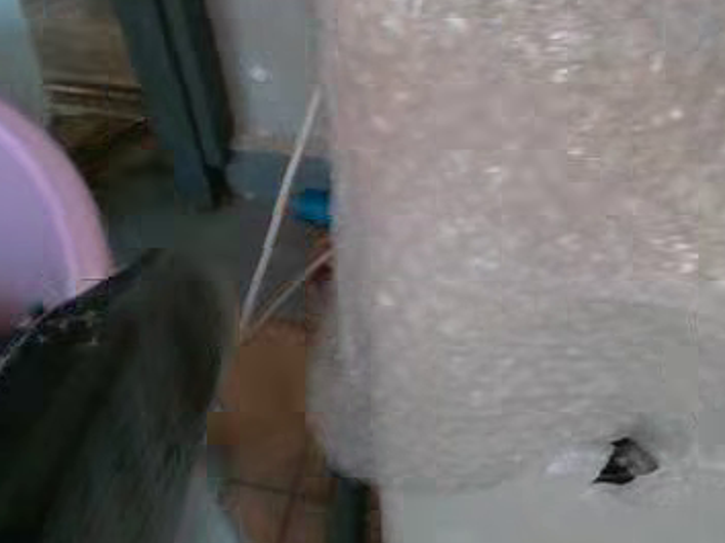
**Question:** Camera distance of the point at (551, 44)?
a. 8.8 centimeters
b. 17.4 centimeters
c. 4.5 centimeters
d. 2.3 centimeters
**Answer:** b. 17.4 centimeters

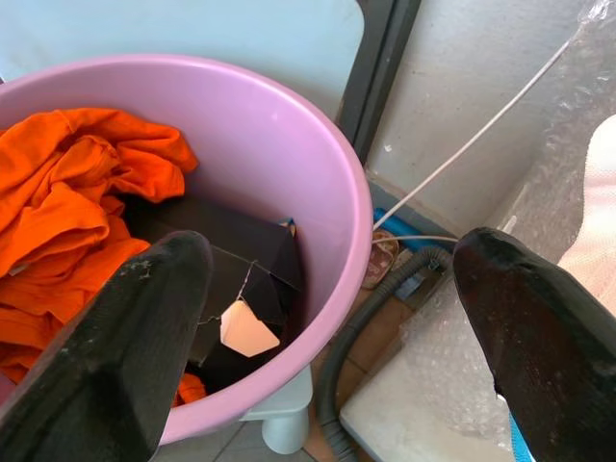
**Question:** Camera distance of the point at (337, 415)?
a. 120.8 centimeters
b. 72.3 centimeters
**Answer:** b. 72.3 centimeters

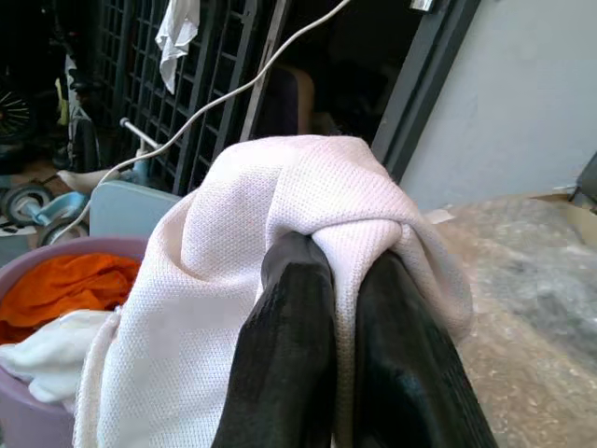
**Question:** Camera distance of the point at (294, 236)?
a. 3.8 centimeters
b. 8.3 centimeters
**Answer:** b. 8.3 centimeters

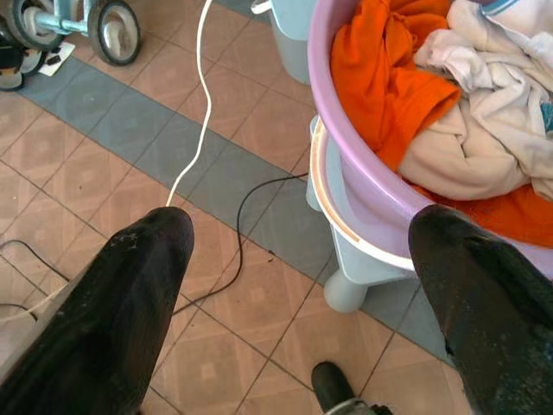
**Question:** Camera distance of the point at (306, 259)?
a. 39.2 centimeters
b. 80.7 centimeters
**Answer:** b. 80.7 centimeters

